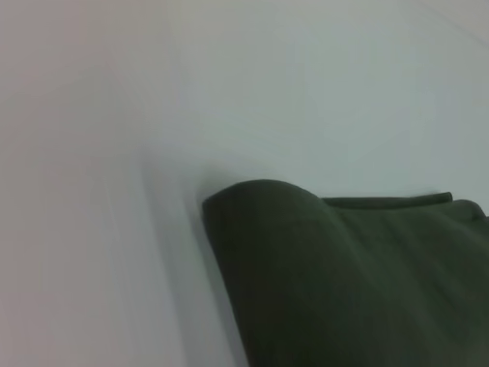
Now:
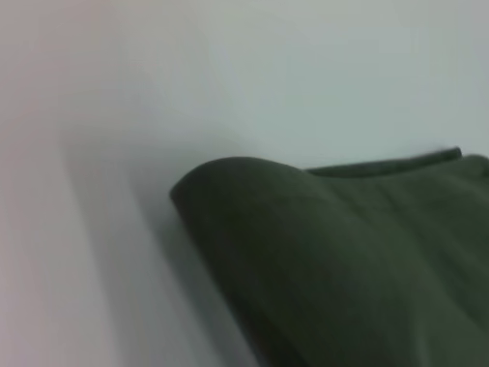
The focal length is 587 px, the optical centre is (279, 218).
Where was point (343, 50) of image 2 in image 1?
[353, 97]
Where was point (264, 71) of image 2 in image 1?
[287, 110]
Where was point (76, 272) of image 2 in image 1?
[132, 269]
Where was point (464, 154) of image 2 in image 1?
[454, 199]
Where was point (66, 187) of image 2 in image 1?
[127, 196]
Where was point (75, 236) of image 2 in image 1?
[133, 239]
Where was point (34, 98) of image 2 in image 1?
[105, 118]
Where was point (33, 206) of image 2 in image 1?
[101, 210]
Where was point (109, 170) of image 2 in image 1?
[161, 185]
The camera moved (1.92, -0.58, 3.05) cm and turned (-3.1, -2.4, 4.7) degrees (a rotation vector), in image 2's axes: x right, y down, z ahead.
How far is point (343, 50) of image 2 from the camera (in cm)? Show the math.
In image 1: (353, 97)
Lens distortion: small
With the camera's turn undone = (353, 97) rotated by (3.1, 2.4, -4.7) degrees = (368, 56)
Disparity in x = 368 - 343 = 25 px
Pixels from centre = 368 - 279 = 89 px
Depth = (focal length * move right - pixels from centre * move ahead) / disparity = (587 * 1.92 - 89 * 3.05) / 25 = (1127.04 - 271.45) / 25 = 855.59 / 25 = 34.2 cm
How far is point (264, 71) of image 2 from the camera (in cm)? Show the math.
In image 1: (287, 110)
Lens distortion: small
With the camera's turn undone = (287, 110) rotated by (3.1, 2.4, -4.7) degrees = (302, 75)
Disparity in x = 302 - 264 = 38 px
Pixels from centre = 302 - 279 = 23 px
Depth = (focal length * move right - pixels from centre * move ahead) / disparity = (587 * 1.92 - 23 * 3.05) / 38 = (1127.04 - 70.15) / 38 = 1056.89 / 38 = 27.8 cm
